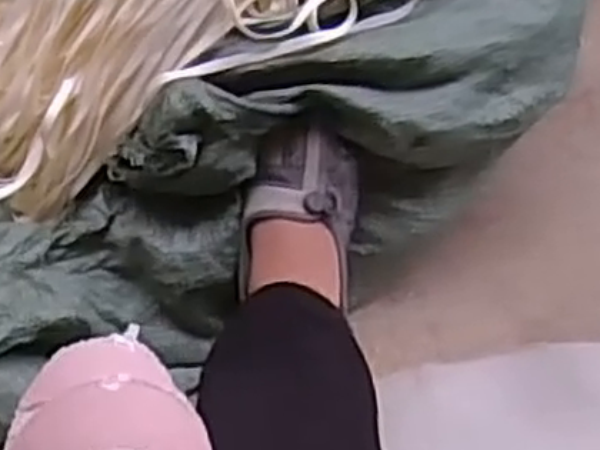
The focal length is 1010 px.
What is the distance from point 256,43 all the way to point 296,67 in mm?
35

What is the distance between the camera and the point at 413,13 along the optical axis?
79.3 cm

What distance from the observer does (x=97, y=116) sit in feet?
2.443

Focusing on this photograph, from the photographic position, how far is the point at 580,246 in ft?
3.158

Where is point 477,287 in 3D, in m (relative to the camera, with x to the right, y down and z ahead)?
(0.144, 0.050, 0.920)

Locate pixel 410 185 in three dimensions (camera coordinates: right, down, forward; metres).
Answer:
(0.081, -0.033, 0.817)

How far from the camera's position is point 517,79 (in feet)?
2.666

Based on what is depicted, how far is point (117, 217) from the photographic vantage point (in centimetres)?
77.3

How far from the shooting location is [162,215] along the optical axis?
2.536ft

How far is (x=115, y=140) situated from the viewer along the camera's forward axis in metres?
0.746

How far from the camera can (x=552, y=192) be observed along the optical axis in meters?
0.984

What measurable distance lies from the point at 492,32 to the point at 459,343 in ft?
0.846

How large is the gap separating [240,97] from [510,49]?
216mm

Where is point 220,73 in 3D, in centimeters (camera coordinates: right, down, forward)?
(-5.6, -10.7, 71.5)

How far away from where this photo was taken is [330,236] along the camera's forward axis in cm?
77.2

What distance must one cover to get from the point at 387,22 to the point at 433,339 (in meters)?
0.273
